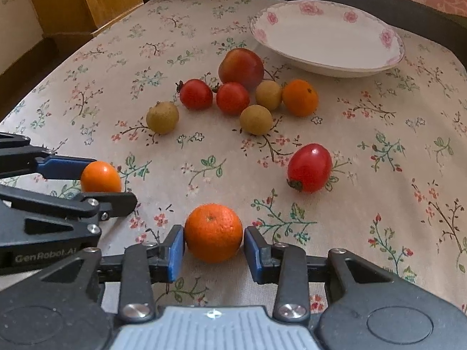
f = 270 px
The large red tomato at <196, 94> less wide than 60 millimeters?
yes
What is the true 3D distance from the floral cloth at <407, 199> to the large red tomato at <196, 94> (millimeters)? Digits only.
200
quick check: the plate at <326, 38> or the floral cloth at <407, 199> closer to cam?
floral cloth
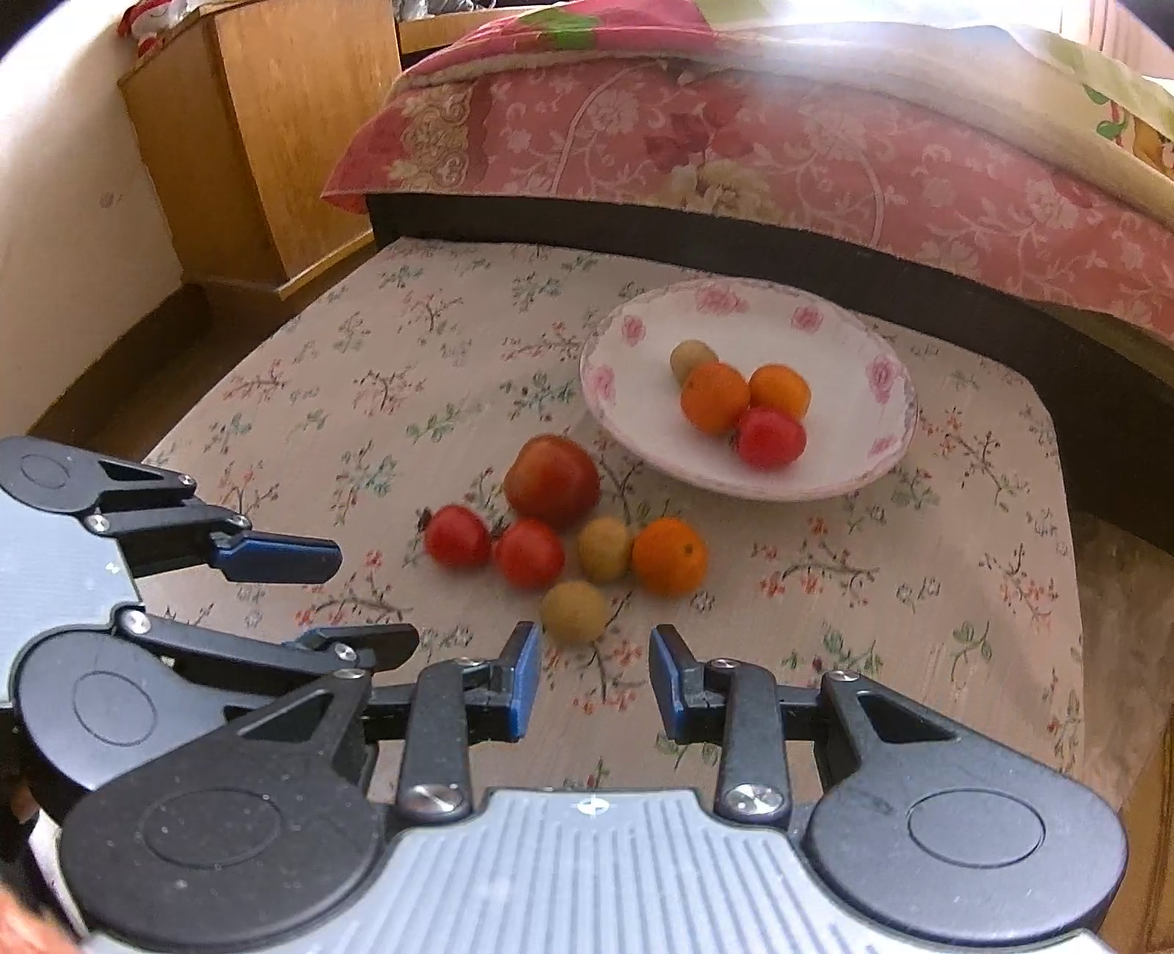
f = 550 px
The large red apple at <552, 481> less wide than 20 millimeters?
no
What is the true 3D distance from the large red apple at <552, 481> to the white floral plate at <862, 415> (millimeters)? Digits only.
177
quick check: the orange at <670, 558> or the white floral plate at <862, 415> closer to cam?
orange
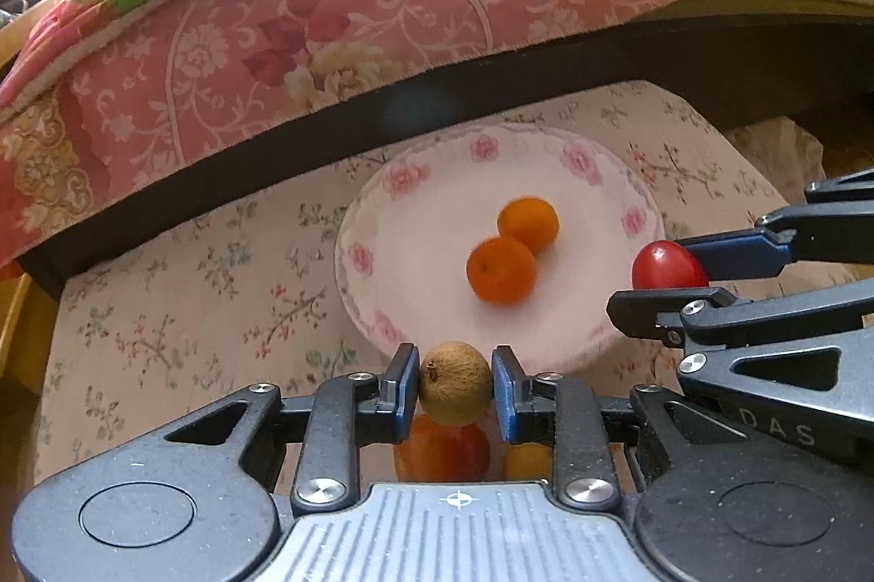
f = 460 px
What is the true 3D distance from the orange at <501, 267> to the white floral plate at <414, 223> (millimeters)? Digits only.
81
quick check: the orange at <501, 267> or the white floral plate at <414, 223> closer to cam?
orange
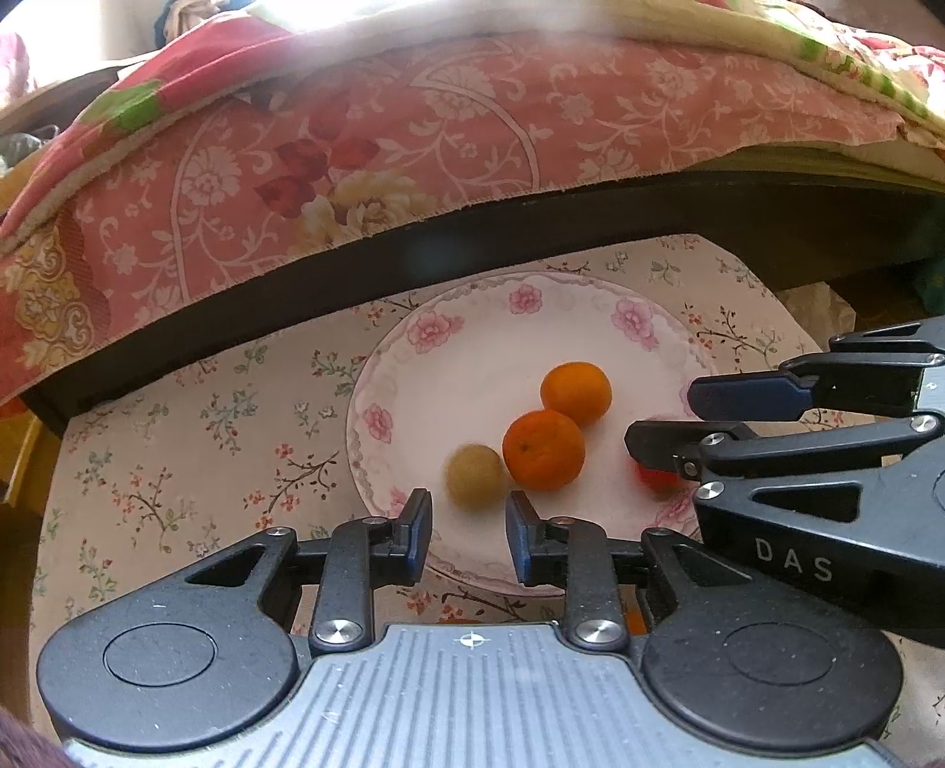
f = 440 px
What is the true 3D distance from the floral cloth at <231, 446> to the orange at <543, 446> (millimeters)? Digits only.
189
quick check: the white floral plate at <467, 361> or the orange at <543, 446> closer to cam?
orange
